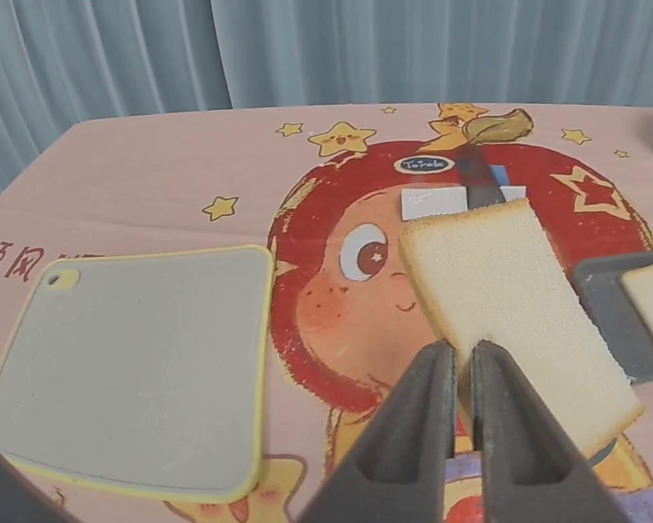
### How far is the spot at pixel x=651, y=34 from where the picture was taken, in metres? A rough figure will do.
about 0.62 m

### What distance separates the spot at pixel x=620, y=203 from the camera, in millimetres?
about 281 mm

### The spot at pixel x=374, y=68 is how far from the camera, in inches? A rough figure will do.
about 36 in

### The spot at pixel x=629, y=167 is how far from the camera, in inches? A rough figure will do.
about 12 in

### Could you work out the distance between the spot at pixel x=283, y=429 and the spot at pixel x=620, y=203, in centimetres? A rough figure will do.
about 36 cm

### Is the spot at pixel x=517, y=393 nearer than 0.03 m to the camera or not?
no

